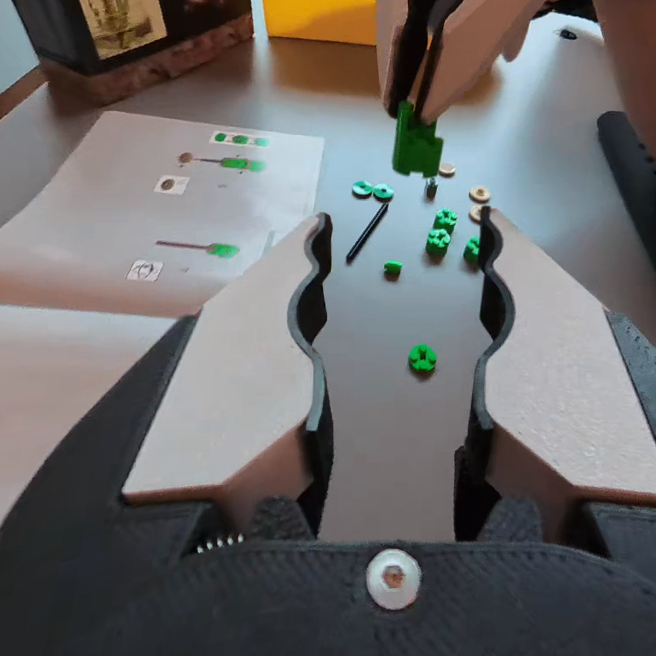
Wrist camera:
Query: How far off is the spot at x=246, y=349 from whoever took this picture?
(a) 2.6 centimeters (b) 4.9 centimeters (c) 9.0 centimeters
Result: c
Query: Could you estimate how far the spot at x=46, y=192 is from the camera?
(a) 22.5 centimeters (b) 49.4 centimeters (c) 33.3 centimeters
Result: c
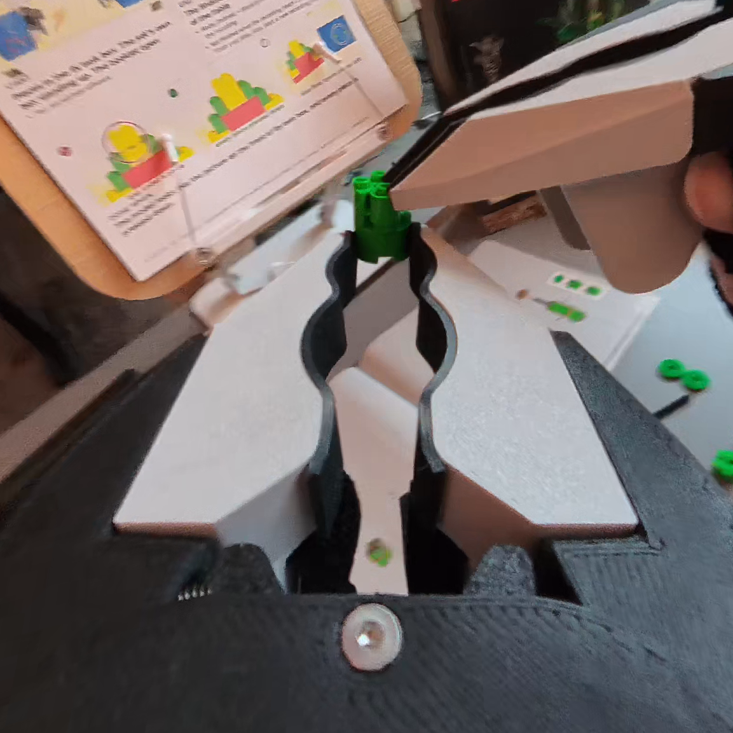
Query: How far off is the spot at x=634, y=502 from whoever took this picture?
(a) 4.2 centimeters (b) 2.5 centimeters (c) 6.9 centimeters (d) 1.5 centimeters
Result: c
Query: Could you estimate how far the spot at x=271, y=14 is from the camera?
(a) 5.1 centimeters (b) 37.4 centimeters (c) 10.0 centimeters (d) 19.3 centimeters
Result: b
